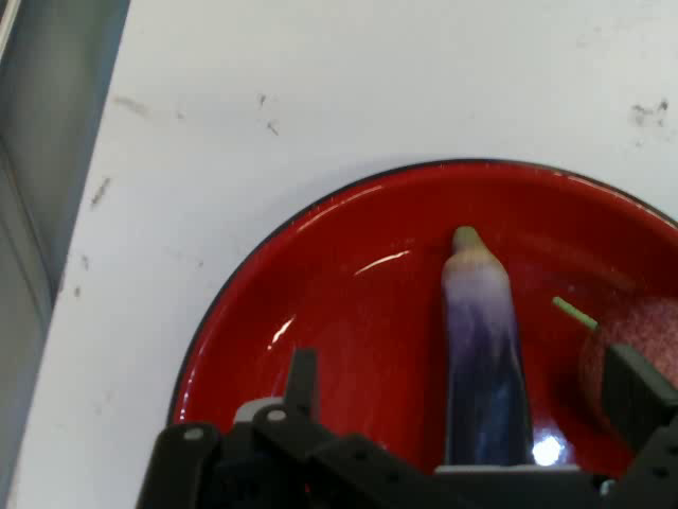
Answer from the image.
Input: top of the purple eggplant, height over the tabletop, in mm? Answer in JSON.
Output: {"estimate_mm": 39}
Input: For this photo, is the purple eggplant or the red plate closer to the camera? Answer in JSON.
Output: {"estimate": "purple eggplant"}
